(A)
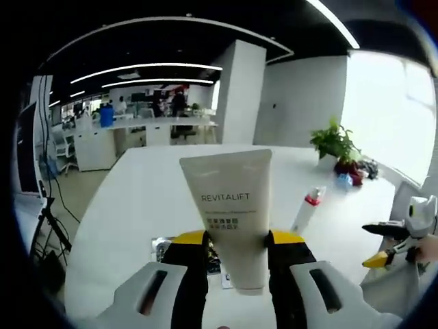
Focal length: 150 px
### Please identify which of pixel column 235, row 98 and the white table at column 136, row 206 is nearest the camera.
The white table at column 136, row 206

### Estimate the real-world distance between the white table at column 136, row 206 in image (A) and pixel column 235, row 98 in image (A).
About 2.59 meters

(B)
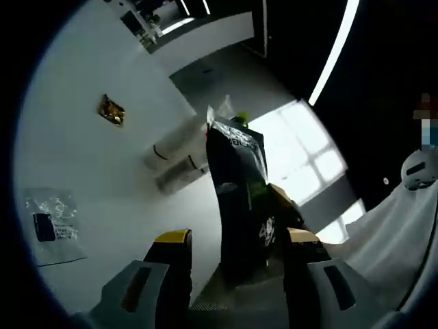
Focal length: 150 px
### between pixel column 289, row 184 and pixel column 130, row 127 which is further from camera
Pixel column 289, row 184

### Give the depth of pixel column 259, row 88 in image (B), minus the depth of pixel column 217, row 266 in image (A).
2.27 meters

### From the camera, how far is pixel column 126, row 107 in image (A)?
About 3.84 meters

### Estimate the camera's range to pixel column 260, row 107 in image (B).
About 2.49 meters

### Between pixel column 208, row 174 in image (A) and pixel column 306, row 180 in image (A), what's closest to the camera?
Pixel column 208, row 174 in image (A)

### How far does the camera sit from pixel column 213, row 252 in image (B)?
About 0.28 meters

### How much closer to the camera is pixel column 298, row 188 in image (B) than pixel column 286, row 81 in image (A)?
0.38 meters

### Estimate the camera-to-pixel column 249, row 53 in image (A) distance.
About 2.12 meters

